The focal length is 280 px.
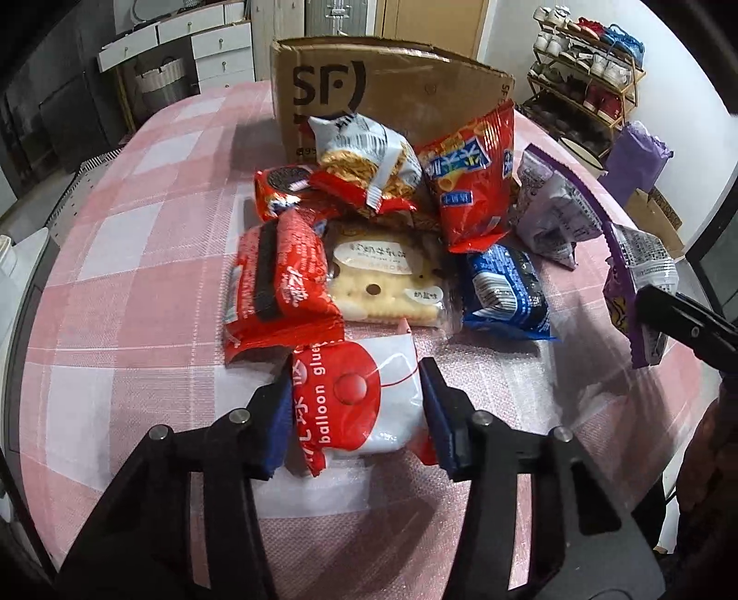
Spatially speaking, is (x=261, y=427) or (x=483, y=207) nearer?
(x=261, y=427)

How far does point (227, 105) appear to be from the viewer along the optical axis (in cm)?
38.6

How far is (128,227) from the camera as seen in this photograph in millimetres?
206

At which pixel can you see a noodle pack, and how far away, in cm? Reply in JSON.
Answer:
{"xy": [369, 162], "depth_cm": 14.3}

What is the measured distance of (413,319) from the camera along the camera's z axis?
15.0cm

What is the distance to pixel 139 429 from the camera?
0.112 m

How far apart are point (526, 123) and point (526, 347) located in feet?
1.813

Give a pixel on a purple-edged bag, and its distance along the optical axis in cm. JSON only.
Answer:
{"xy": [554, 208], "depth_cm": 16.7}

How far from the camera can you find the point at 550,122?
1459 mm

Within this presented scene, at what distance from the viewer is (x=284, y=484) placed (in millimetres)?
106

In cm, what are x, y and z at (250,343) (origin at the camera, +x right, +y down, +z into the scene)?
(-5.1, 2.4, 12.1)

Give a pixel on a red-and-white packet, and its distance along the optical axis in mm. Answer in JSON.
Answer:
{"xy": [365, 397], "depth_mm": 96}

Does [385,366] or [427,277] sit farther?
[427,277]

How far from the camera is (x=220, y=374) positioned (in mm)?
142

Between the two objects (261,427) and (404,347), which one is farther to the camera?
(404,347)

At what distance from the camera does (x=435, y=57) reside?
0.172 metres

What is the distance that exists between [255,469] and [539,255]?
24.4cm

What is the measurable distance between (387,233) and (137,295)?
0.619 ft

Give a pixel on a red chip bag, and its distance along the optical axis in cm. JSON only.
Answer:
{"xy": [475, 185], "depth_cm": 14.2}

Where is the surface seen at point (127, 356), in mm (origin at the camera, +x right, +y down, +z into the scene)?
(-157, 45, 137)

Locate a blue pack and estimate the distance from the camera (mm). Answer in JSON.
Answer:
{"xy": [508, 296], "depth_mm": 136}

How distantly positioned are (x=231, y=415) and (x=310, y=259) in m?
0.080

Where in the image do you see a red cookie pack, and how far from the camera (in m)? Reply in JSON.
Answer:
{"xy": [282, 282], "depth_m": 0.116}
